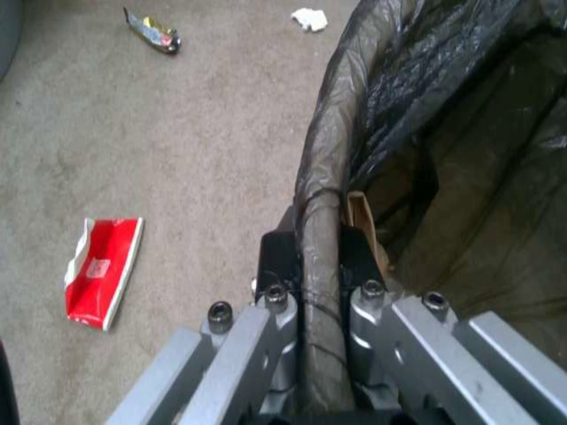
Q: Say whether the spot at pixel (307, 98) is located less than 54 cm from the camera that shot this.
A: no
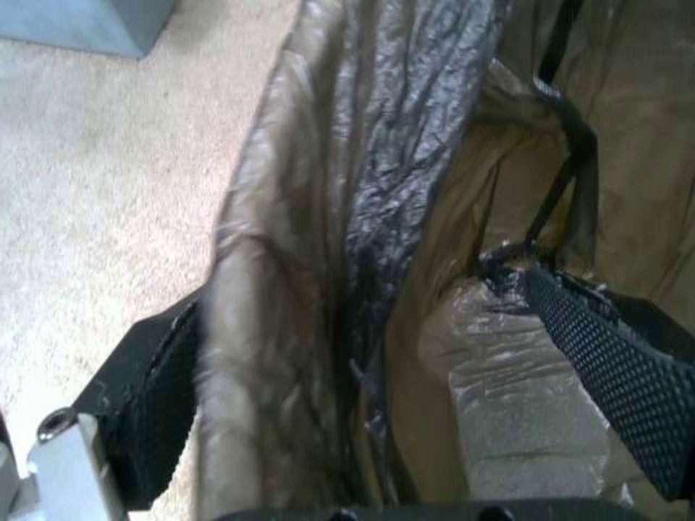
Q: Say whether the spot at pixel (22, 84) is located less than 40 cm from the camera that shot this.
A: no
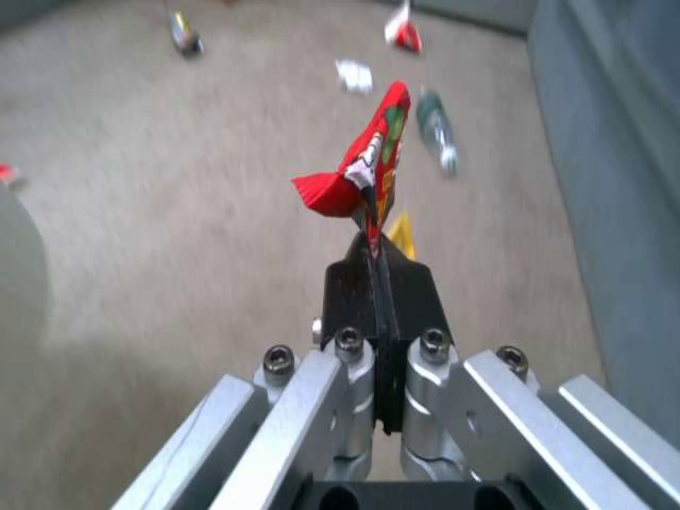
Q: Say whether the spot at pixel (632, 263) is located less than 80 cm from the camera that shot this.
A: yes
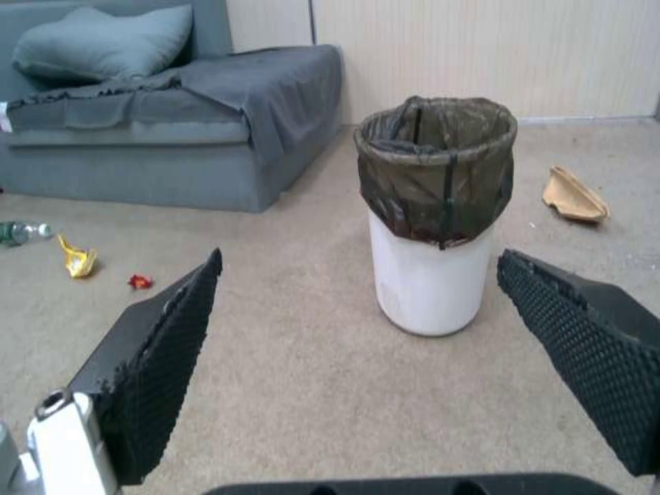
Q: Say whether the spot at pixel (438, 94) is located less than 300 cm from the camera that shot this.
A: yes
